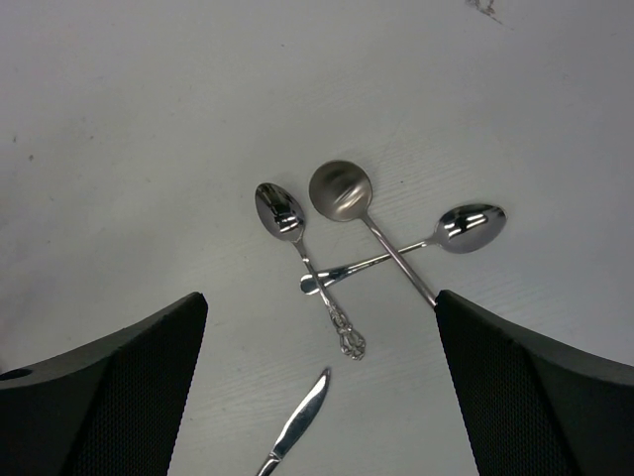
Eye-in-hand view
the depth at the round-bowled spoon @ (340, 188) in centimetres? No need to be exact. About 30 cm.
how far in front of the tool tip is the knife, along the approach
[centimetres] No need to be exact. About 2 cm.
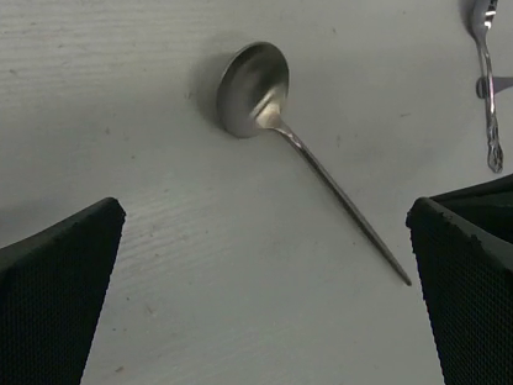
the depth at the dull silver utensil @ (482, 15) in centimetres? No need to be exact. About 35 cm.
how far in front of the tool tip is the silver spoon @ (255, 83), along the approach
[centimetres] No need to be exact. About 10 cm.
